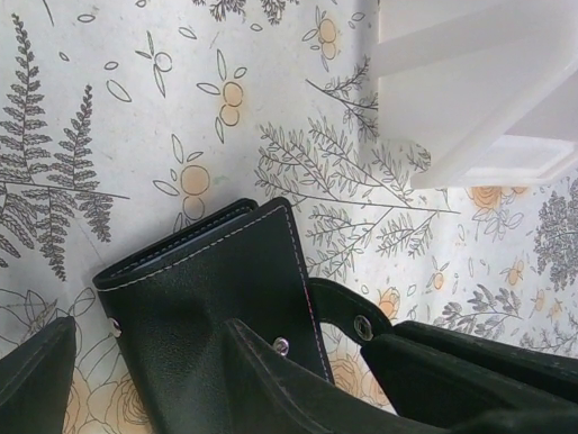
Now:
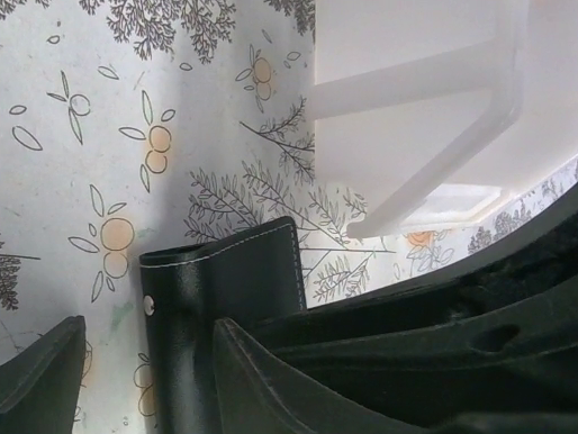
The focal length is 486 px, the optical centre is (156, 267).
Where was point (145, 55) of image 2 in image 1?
[220, 17]
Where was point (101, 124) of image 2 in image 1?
[181, 79]
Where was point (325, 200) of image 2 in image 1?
[388, 157]
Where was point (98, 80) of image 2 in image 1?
[179, 39]
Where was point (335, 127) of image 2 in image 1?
[398, 83]
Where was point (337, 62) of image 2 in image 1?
[402, 20]
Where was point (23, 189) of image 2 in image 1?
[115, 136]
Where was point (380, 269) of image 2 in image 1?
[444, 228]
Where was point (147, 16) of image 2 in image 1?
out of view
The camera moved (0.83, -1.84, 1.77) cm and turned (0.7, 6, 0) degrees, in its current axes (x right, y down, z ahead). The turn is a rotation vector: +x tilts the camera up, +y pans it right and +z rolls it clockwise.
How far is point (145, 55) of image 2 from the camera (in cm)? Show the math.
In image 1: (220, 17)
Lens distortion: small
Corrected for the turn = (220, 17) rotated by (-0.7, -6, 0) degrees = (169, 26)
Shift in y = 26 - 55 = -29 px
Pixels from centre = 26 - 267 = -241 px
Depth = (focal length × move down - pixels from centre × move ahead) / shift = (486 × (-1.84) - (-241) × 1.77) / (-29) = (-894.24 - (-426.57)) / (-29) = -467.67 / (-29) = 16.1 cm
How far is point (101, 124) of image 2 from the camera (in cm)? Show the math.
In image 1: (181, 79)
Lens distortion: small
Corrected for the turn = (181, 79) rotated by (-0.7, -6, 0) degrees = (130, 86)
Shift in y = 86 - 124 = -38 px
Pixels from centre = 86 - 267 = -181 px
Depth = (focal length × move down - pixels from centre × move ahead) / shift = (486 × (-1.84) - (-181) × 1.77) / (-38) = (-894.24 - (-320.37)) / (-38) = -573.87 / (-38) = 15.1 cm
